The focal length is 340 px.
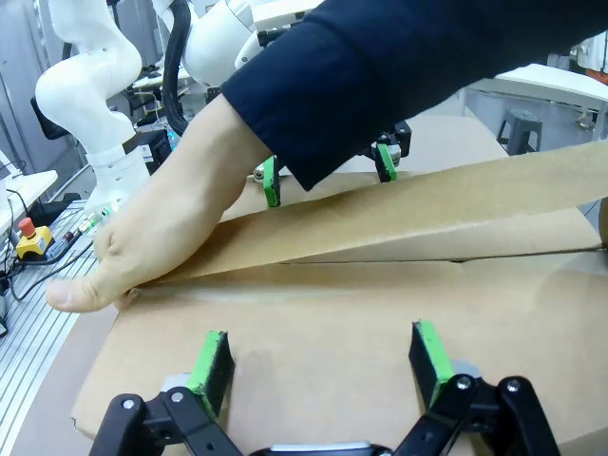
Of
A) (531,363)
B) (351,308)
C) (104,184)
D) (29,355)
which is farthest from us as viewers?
(104,184)

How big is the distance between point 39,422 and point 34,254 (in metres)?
0.59

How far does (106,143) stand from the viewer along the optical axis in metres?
0.56

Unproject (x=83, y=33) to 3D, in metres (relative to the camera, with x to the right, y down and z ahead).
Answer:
(-0.383, -0.350, 0.430)

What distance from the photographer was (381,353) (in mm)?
158

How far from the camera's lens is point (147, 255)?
0.19 meters

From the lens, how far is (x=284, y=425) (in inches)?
5.25

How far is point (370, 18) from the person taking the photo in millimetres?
155

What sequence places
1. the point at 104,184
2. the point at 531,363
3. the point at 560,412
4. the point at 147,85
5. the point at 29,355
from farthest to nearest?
the point at 147,85 → the point at 104,184 → the point at 29,355 → the point at 531,363 → the point at 560,412

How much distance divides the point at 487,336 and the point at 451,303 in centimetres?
2.9

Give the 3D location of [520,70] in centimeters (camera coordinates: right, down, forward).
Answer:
(102.0, -78.1, 126.5)

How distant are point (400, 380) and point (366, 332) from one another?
33 millimetres

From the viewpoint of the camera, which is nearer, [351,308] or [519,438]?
[519,438]

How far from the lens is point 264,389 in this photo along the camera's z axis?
5.86 inches

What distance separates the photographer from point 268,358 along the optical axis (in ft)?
0.54

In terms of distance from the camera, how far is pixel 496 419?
91mm

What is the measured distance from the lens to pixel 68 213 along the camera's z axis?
0.82 metres

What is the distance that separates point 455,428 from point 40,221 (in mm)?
1424

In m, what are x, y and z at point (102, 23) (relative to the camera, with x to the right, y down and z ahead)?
(-0.356, -0.374, 0.445)

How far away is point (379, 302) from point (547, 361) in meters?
0.10

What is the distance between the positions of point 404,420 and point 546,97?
1536 millimetres

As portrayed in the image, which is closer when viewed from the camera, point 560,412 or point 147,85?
point 560,412

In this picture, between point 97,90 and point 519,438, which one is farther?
point 97,90
